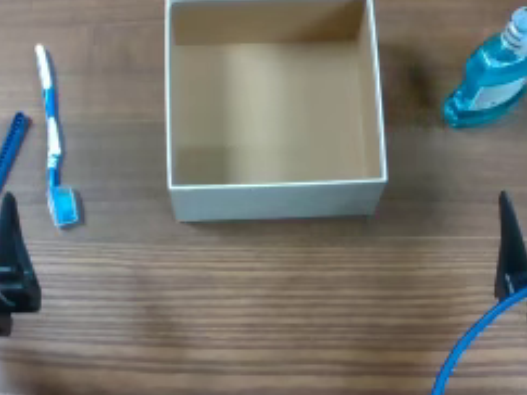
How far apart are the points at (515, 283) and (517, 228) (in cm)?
4.6
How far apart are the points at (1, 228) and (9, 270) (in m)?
0.041
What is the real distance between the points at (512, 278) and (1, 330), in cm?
36.9
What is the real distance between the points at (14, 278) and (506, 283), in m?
0.346
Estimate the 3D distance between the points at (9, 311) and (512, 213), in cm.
37.9
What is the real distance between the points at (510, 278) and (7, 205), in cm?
36.7
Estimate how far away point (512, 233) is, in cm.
71.4
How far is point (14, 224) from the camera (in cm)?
74.5
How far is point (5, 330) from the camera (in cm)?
72.5
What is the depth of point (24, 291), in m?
0.706
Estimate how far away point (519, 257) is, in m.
0.700
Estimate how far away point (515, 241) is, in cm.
70.9
